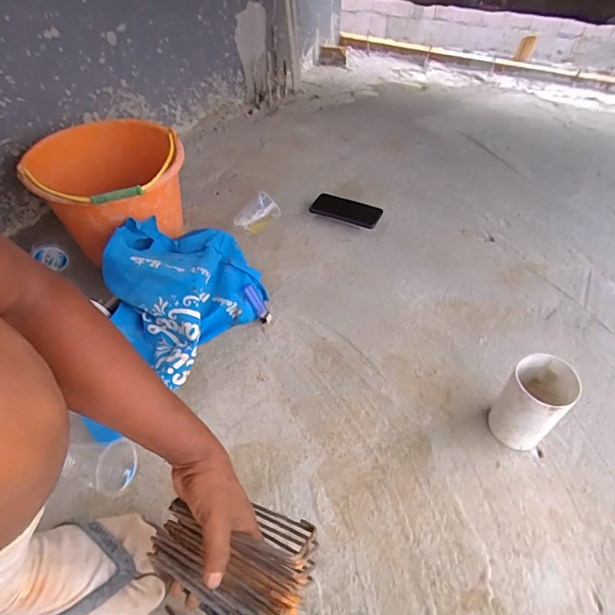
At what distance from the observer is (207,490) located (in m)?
0.39

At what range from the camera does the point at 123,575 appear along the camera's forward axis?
0.49 metres

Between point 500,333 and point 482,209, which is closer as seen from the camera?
point 500,333

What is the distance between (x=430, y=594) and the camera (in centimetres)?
51.3

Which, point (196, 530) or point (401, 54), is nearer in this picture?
point (196, 530)

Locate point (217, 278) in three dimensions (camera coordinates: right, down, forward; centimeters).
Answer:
(-17.3, -5.6, 78.9)

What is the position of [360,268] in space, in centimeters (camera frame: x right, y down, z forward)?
(11.7, -8.5, 91.1)

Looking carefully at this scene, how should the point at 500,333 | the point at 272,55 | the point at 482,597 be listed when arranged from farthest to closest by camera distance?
1. the point at 272,55
2. the point at 500,333
3. the point at 482,597

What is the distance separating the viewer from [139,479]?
24.04 inches

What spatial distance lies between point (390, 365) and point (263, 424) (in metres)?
0.25

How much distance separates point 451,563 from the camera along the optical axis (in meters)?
0.53

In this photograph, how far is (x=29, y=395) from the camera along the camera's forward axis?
0.753 ft

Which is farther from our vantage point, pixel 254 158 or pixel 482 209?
pixel 254 158

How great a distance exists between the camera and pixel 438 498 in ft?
1.92

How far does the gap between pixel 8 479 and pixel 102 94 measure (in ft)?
3.75

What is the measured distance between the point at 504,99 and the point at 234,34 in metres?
1.02

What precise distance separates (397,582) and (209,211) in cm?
90.9

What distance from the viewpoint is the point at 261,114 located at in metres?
1.61

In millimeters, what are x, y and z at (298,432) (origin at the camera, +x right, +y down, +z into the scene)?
(-14, 200, 655)

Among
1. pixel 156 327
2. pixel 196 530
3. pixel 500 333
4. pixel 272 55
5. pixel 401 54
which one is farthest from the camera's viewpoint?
pixel 401 54

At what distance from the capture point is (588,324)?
0.80 metres

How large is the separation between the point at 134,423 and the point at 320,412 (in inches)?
13.89

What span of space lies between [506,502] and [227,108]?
5.145ft
